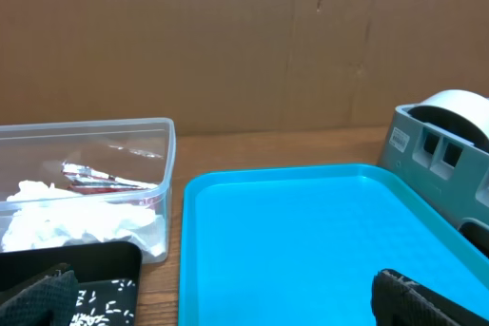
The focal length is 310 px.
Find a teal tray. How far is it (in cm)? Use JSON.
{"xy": [292, 228], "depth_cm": 36.9}
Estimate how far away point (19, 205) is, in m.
0.26
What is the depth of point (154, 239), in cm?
30.3
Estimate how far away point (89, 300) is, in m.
0.28
